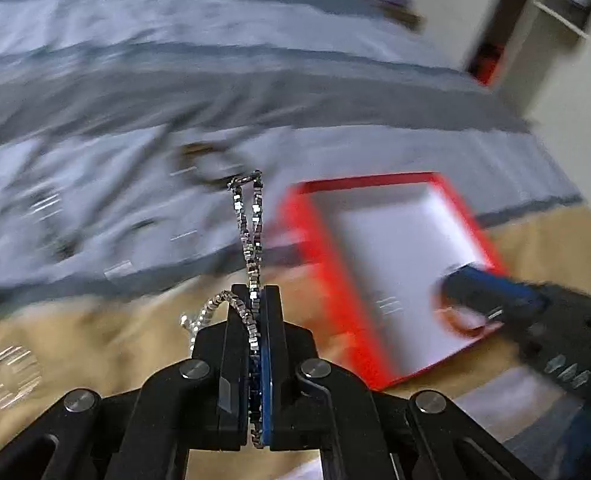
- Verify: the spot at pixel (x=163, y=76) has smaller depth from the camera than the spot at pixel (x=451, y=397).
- no
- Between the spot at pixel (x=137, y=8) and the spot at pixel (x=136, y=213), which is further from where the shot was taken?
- the spot at pixel (x=137, y=8)
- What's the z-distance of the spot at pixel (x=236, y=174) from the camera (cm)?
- ~39.1 centimetres
